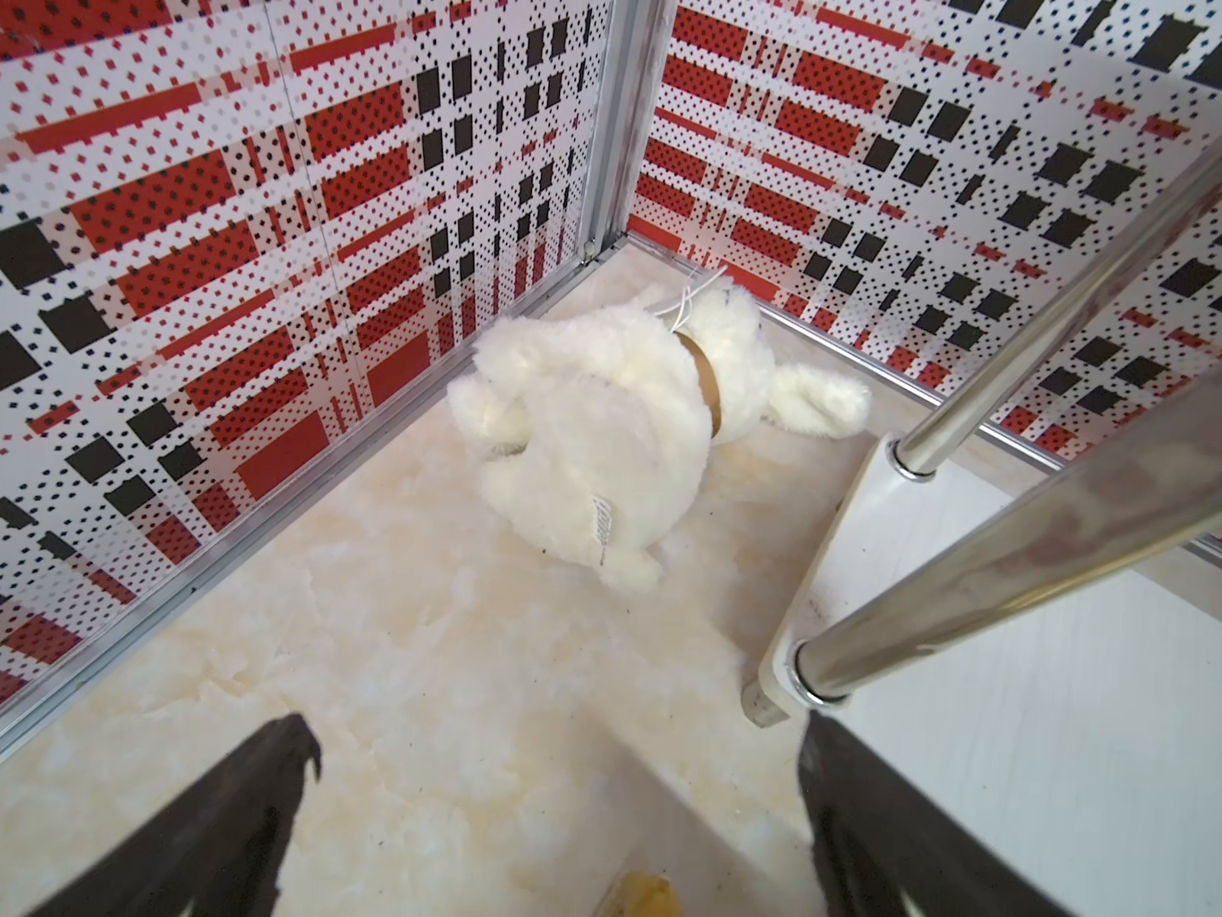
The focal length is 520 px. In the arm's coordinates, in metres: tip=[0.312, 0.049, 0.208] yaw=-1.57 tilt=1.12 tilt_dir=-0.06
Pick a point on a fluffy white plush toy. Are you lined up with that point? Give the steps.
Fluffy white plush toy: at (592, 425)
Where the gripper would land if lowered straight down: (497, 823)
Gap right in the picture ≈ 0.035 m
Gap up in the picture ≈ 0.148 m
Picture right, in the arm's axes = (cos(yaw), sin(yaw)) = (cos(-1.57), sin(-1.57)) = (0.001, -1.000)
Picture up, in the arm's axes = (-sin(yaw), cos(yaw)) = (1.000, 0.001)
Move = gap right · picture right + gap up · picture up = 0.035 · (0.001, -1.000) + 0.148 · (1.000, 0.001) = (0.148, -0.035) m
Target = tip + move = (0.312, 0.049) + (0.148, -0.035) = (0.460, 0.014) m
Distance to move = √(0.148² + (-0.035)²) = 0.152 m
Lined up (within 0.02 m)? 0.152 ≥ 0.02, so no
